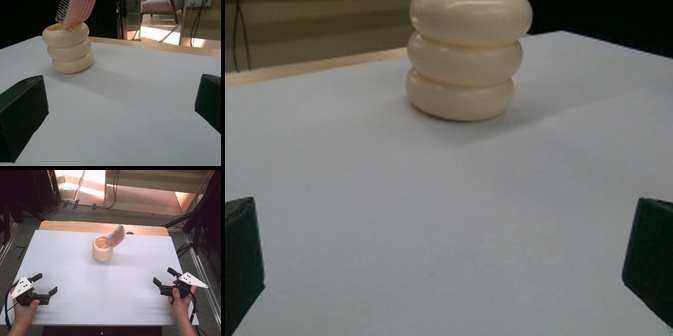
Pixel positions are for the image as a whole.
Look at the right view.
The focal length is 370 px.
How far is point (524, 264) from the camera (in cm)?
19.7
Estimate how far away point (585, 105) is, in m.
0.384
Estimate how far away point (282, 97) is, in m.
0.361
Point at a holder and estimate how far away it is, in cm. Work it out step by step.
Position in the image: (468, 58)
Edges: (410, 61), (521, 61)
Span in the image = 521 - 410 = 111 px
True span ≈ 9.4 cm
Distance = focal length · true span / span in the image = 370 · 9.4 / 111 = 31.3 cm
